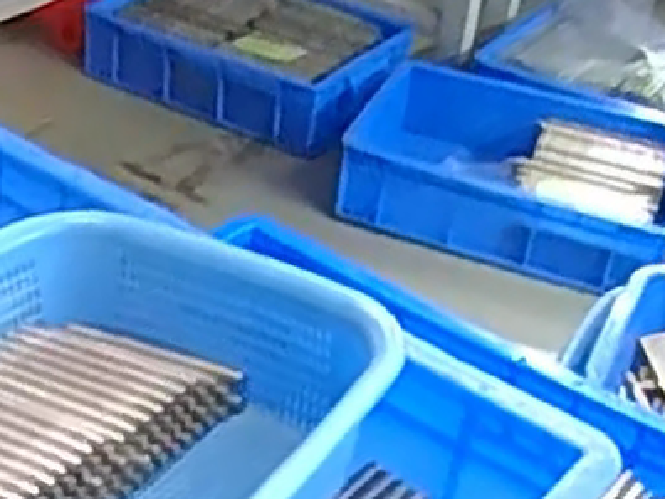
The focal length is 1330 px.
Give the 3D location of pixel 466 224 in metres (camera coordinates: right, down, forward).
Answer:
(0.154, -0.030, 1.576)

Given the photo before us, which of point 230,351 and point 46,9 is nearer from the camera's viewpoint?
point 230,351

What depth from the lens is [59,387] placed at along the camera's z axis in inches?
22.43

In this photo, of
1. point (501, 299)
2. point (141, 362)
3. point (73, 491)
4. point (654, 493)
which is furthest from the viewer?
point (501, 299)

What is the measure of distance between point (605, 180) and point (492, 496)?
1106 millimetres

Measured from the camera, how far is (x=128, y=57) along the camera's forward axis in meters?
1.832

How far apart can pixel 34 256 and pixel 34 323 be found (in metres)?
0.031

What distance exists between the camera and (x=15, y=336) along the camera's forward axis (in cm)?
58.9

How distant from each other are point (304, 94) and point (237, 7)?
242 mm

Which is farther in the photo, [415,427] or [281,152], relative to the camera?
[281,152]

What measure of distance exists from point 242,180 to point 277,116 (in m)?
0.097

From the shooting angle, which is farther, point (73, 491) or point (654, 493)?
point (654, 493)

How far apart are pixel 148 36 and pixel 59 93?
0.151m

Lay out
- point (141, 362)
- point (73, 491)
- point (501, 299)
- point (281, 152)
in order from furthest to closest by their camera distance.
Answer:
point (281, 152) → point (501, 299) → point (141, 362) → point (73, 491)

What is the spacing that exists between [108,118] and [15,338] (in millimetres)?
1193

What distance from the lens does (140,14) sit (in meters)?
1.929

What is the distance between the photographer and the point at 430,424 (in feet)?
1.831

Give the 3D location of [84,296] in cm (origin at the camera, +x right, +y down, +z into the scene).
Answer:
(-11.4, 2.2, 60.7)

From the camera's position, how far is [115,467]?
542 millimetres

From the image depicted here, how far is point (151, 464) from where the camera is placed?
22.07 inches

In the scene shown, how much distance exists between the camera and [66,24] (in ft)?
5.919

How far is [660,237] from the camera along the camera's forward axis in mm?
1513

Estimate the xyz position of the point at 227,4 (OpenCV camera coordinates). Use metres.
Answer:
(-0.153, -0.356, 1.919)
